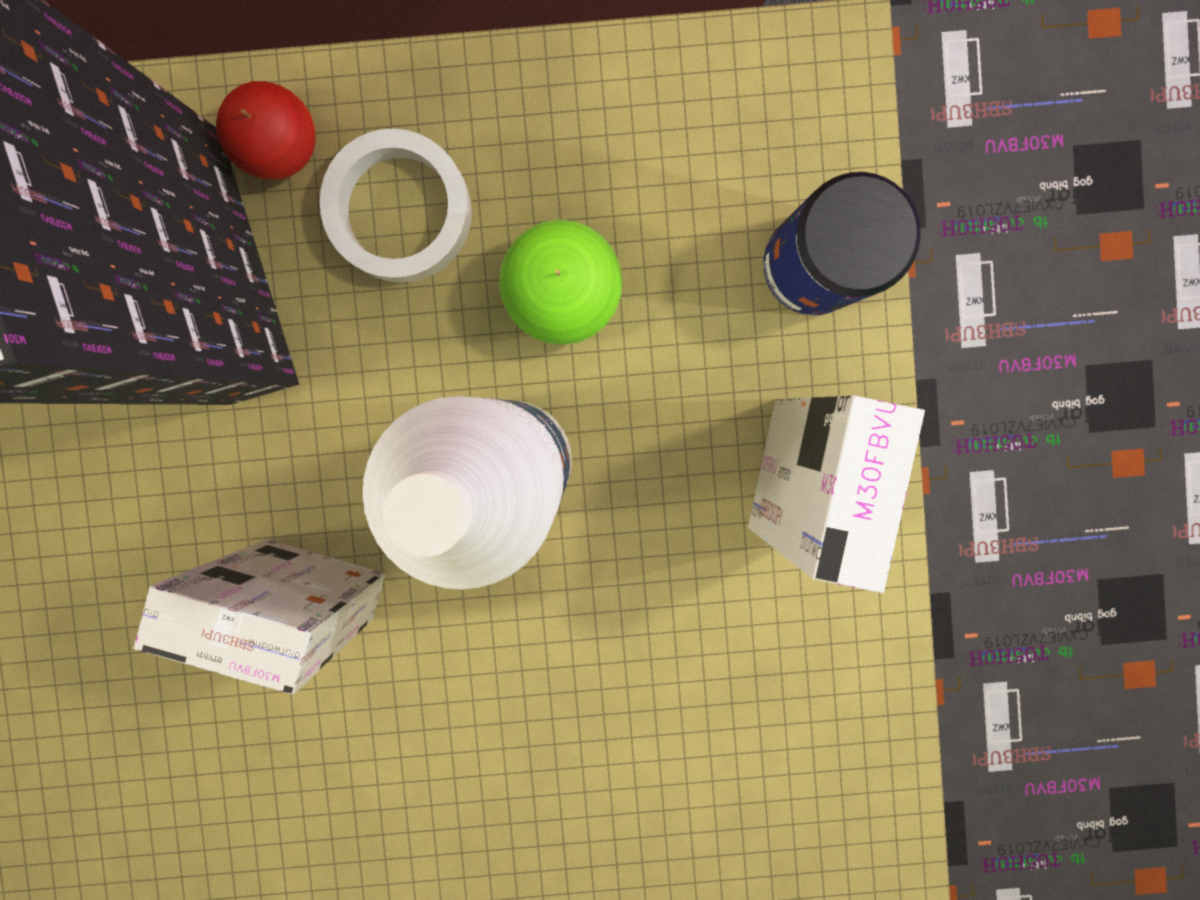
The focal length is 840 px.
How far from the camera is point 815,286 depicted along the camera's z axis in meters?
0.514

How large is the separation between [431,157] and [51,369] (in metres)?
0.312

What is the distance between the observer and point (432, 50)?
0.598 metres

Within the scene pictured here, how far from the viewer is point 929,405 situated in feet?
4.400

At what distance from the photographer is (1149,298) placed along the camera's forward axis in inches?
52.51

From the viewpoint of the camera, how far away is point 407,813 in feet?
2.055

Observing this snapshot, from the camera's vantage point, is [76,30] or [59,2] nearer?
[76,30]

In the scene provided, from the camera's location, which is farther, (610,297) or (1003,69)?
(1003,69)

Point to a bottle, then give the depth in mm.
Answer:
[466, 488], 319 mm

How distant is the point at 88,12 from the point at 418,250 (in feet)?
1.999

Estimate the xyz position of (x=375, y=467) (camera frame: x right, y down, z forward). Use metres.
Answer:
(-0.098, 0.008, 0.367)

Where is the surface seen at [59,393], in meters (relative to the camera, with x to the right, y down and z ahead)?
(-0.251, -0.026, 0.390)

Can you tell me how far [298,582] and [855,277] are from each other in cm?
39.3

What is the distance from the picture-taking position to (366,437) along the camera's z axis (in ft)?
2.008

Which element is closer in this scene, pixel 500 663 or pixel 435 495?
pixel 435 495

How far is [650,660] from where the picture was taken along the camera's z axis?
62.1cm

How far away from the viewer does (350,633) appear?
557 mm

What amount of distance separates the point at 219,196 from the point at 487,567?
1.182ft
